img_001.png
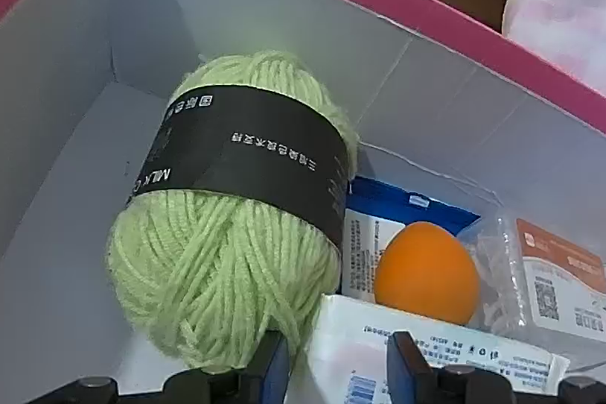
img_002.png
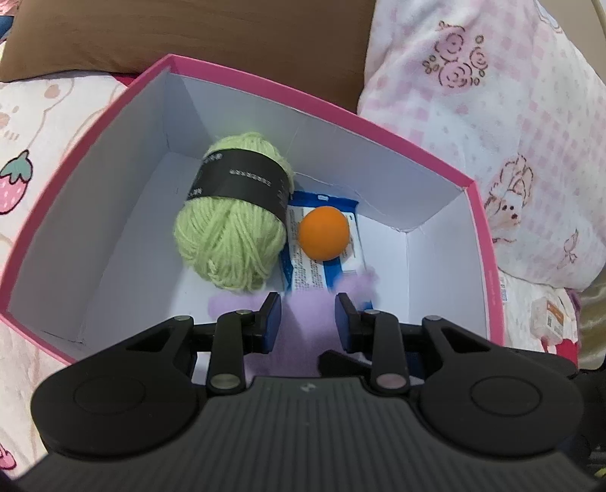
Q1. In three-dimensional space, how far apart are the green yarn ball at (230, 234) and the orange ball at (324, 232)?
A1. 7.1 centimeters

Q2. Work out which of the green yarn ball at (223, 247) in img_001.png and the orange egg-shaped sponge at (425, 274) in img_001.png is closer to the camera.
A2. the green yarn ball

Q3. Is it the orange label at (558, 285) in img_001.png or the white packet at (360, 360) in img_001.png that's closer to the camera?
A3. the white packet

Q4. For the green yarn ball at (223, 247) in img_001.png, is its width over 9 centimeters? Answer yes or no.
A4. no

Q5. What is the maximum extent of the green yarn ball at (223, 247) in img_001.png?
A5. 10.7 centimeters

